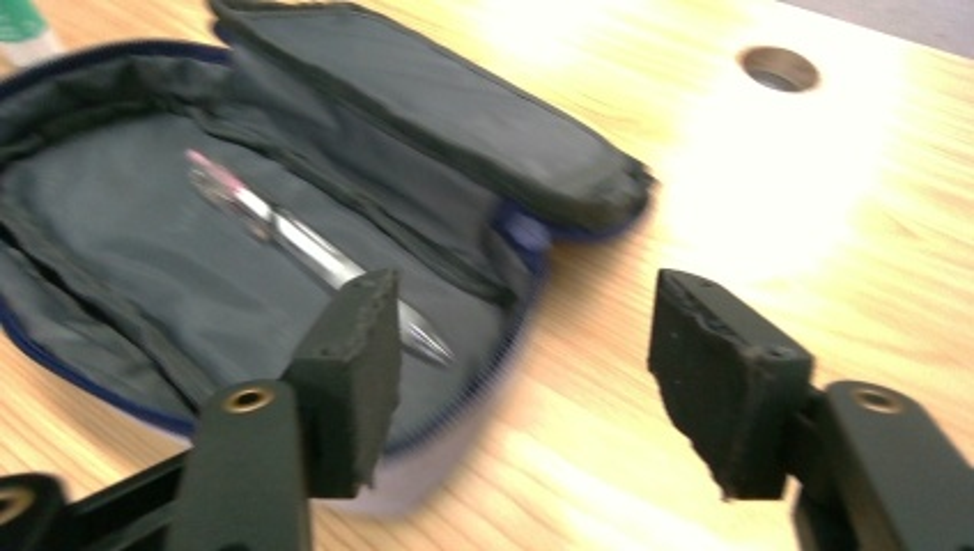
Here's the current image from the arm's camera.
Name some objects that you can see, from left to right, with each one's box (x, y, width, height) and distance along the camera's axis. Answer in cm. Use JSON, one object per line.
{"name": "gray pencil case", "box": [0, 0, 652, 514], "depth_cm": 17.7}
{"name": "silver pen", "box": [186, 149, 267, 216], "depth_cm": 20.3}

